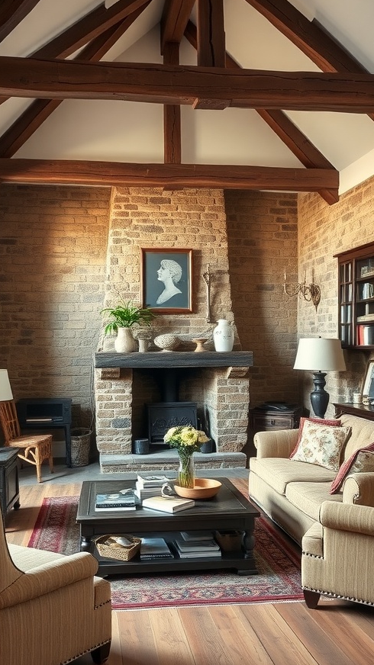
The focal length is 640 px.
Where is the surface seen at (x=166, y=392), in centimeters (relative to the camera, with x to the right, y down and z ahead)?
(-26, 75, 807)

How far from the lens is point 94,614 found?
288 centimetres

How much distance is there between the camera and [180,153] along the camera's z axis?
727cm

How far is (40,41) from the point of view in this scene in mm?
5587

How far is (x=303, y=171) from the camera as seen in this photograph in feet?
24.2

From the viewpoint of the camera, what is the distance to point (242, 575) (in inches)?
161

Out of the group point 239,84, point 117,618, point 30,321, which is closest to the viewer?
point 117,618

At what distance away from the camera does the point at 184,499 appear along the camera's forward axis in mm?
4215

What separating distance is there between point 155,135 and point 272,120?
1.36m

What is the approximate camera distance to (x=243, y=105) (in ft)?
15.8

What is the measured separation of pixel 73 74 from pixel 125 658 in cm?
362

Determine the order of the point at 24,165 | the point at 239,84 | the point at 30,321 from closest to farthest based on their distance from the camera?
1. the point at 239,84
2. the point at 24,165
3. the point at 30,321

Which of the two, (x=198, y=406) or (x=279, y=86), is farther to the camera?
(x=198, y=406)

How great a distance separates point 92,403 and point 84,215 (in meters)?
2.46

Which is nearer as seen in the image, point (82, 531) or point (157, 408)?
point (82, 531)

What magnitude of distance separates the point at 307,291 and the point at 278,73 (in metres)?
4.07

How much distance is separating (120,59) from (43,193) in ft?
6.43

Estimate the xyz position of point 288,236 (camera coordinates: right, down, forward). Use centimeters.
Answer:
(141, -134, 886)

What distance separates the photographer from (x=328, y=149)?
23.8 ft

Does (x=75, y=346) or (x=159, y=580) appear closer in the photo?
(x=159, y=580)

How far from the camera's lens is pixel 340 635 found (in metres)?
3.23

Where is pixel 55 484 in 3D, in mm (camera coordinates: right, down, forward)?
(-1386, 1603, 6763)

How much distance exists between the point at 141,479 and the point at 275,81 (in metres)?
3.05
